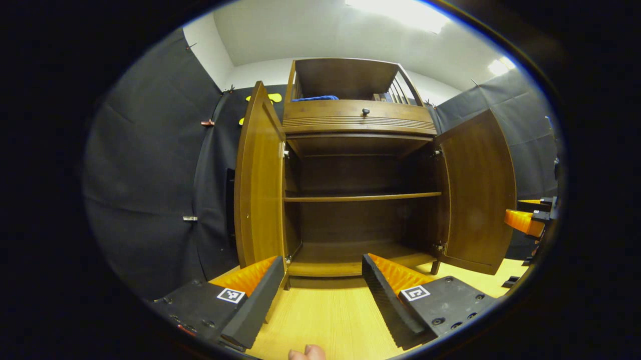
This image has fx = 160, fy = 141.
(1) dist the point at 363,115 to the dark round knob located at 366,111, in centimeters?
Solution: 2.0 cm
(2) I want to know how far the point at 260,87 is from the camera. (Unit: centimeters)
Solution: 22.9 cm
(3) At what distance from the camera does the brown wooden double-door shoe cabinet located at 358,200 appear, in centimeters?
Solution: 46.6 cm
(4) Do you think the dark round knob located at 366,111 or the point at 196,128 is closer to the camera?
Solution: The dark round knob located at 366,111
